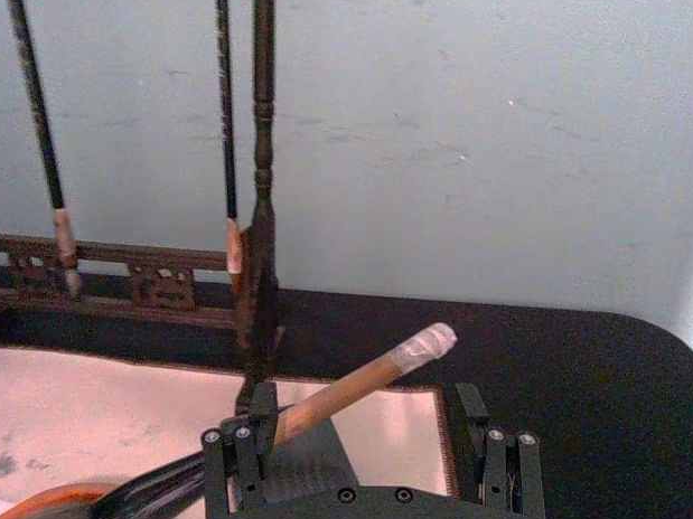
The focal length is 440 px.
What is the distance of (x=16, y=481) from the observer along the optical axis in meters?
0.26

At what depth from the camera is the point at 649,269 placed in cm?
44.9

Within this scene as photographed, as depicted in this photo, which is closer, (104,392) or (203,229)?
(104,392)

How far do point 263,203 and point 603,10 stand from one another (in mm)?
327

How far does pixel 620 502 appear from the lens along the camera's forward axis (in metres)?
0.27

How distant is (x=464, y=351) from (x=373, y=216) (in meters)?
0.16

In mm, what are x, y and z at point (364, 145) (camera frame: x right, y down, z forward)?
(17, -110, 426)

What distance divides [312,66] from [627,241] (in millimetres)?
353

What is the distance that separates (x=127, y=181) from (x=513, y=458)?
1.505 feet

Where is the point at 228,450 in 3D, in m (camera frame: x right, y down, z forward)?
(-0.035, 0.057, 0.131)

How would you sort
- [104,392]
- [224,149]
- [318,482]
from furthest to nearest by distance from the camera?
[104,392] > [224,149] > [318,482]

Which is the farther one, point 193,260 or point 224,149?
point 193,260

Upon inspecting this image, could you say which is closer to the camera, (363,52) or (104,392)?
(104,392)

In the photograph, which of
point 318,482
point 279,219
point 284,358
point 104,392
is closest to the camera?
point 318,482

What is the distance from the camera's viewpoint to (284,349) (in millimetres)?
386

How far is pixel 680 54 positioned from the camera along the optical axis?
0.37 m

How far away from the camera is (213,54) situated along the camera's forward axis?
404 millimetres

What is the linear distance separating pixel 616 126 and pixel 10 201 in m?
0.63

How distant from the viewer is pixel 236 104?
421 mm

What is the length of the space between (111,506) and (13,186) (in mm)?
422

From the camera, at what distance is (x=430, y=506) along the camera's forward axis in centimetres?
9.9

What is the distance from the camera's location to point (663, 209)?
1.394 feet

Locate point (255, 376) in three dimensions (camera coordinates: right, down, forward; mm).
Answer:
(-63, 81, 306)
